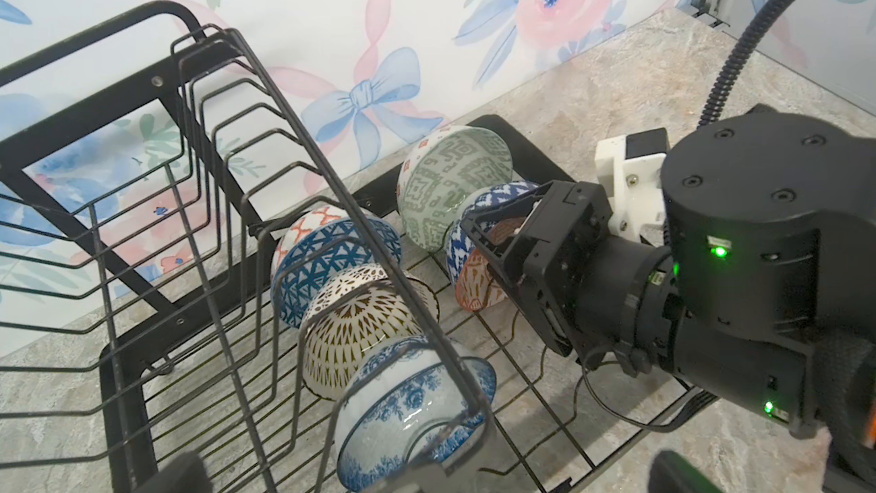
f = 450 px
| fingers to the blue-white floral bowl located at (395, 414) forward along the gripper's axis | 13 centimetres |
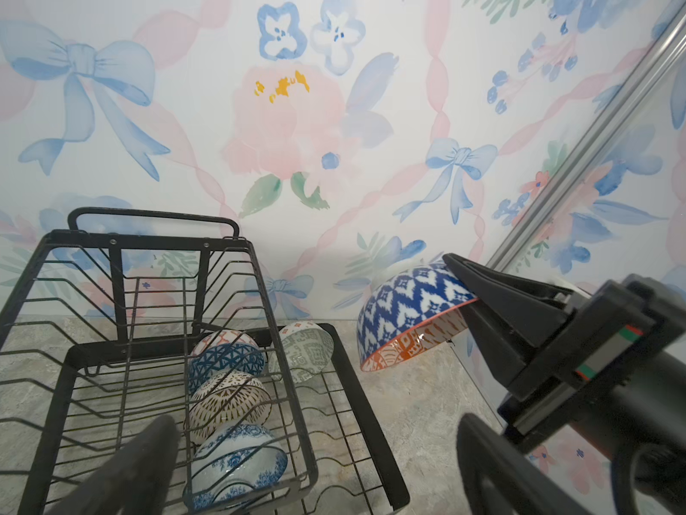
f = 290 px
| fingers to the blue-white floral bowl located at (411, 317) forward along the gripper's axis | 9 centimetres |
